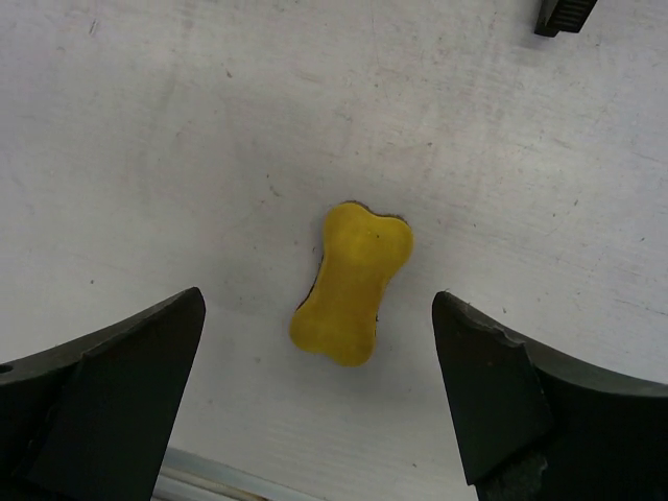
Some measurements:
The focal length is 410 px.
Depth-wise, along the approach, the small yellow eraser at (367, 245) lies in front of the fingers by 3cm.
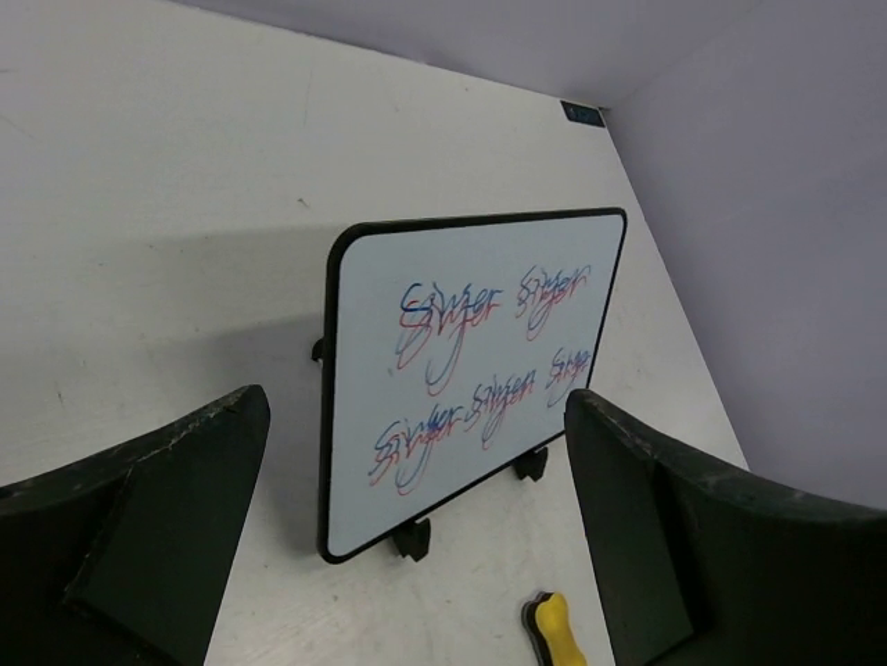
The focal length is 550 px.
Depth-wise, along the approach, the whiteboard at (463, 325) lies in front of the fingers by 14cm.
